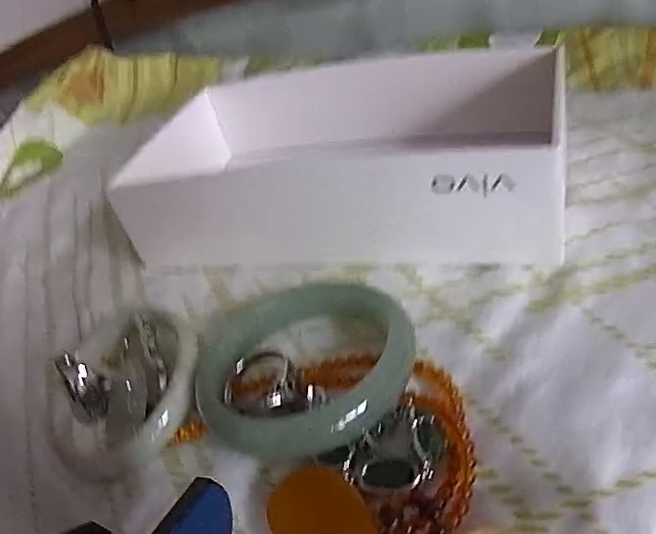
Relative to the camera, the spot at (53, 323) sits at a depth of 0.25 m.
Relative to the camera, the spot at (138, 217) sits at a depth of 0.24 m.
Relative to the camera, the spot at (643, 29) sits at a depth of 0.30 m.
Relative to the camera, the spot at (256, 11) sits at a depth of 0.42 m.
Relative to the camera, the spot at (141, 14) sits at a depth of 0.43 m.
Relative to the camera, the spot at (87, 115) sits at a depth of 0.45 m.
